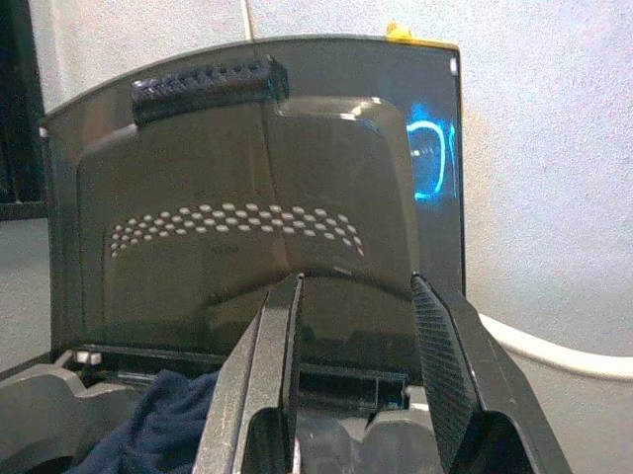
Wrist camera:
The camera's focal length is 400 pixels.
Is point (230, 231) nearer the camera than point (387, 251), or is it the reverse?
Point (387, 251)
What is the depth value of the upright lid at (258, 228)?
377 mm
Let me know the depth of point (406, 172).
323 mm
